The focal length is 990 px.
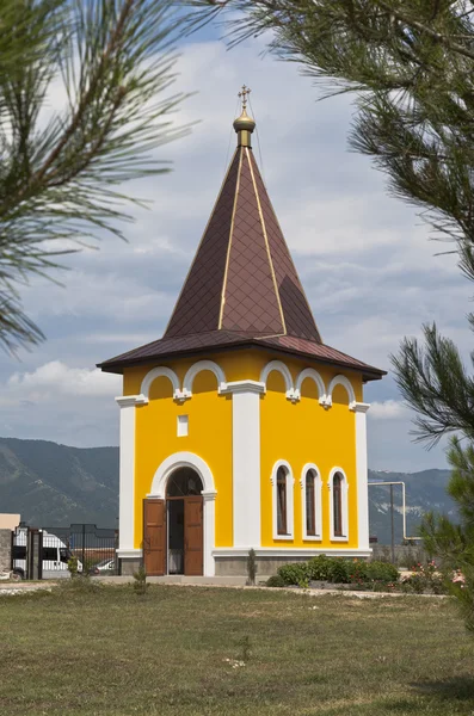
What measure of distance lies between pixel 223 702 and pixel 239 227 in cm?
2075

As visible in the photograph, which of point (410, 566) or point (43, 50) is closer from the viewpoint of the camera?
point (43, 50)

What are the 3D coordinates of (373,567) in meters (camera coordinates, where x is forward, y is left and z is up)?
(22.39, -3.08, -4.73)

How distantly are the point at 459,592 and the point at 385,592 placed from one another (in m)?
14.0

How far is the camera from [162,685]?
939 cm

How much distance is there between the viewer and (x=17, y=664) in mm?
10586

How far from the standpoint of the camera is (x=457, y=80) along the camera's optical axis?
6.27 m

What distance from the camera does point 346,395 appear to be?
28.8 meters

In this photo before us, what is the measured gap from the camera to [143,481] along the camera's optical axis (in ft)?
88.9

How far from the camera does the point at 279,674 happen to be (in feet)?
32.8

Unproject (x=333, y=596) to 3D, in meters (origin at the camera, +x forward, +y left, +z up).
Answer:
(18.98, -1.85, -4.56)

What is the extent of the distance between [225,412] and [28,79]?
875 inches

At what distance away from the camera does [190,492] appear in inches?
1085

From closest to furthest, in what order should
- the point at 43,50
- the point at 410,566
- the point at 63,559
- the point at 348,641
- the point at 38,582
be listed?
the point at 43,50, the point at 348,641, the point at 38,582, the point at 410,566, the point at 63,559

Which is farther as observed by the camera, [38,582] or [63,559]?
[63,559]

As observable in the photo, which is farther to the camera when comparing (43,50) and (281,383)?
(281,383)

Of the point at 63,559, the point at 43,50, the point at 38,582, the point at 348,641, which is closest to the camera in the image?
the point at 43,50

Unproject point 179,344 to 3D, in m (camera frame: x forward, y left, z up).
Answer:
(26.59, 1.54, 0.37)

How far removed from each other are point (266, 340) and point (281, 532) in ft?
16.4

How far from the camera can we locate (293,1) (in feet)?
20.8

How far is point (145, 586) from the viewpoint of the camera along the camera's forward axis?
19.0 meters

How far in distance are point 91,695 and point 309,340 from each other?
1969 cm

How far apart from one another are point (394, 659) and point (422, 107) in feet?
21.9
